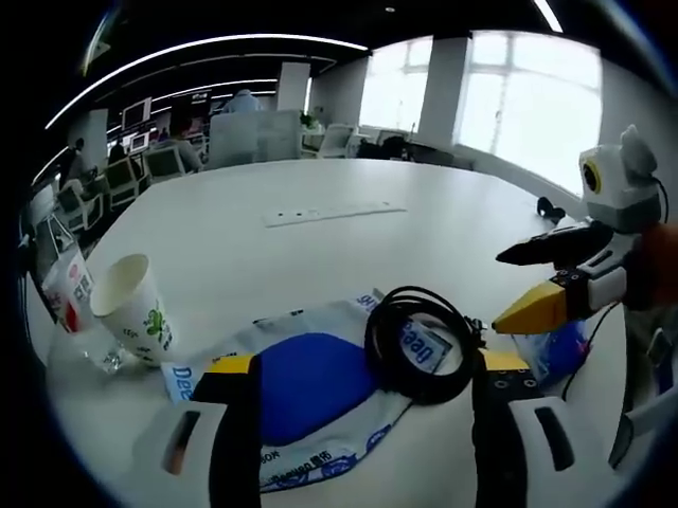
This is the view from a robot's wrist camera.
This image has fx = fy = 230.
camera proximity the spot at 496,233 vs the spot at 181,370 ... the spot at 181,370
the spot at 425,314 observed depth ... 224mm
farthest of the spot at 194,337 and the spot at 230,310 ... the spot at 230,310
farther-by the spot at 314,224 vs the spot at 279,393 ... 236mm
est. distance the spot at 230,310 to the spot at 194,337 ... 49mm
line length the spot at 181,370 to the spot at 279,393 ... 81mm
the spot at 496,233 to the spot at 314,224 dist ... 398mm
